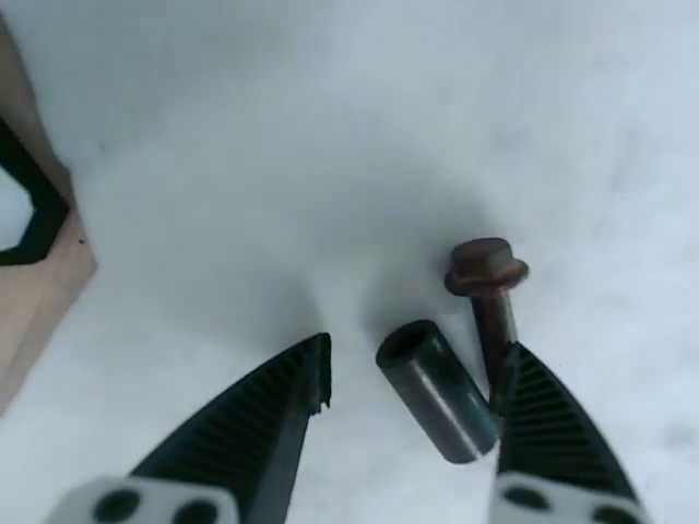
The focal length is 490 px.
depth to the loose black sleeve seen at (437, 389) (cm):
12.5
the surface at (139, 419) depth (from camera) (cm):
12.1
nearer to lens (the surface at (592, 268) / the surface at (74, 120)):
surface at (74, 120)
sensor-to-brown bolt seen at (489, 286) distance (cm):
12.2
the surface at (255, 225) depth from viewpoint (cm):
11.5
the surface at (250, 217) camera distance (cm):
11.4
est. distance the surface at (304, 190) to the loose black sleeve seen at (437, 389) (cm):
6.0
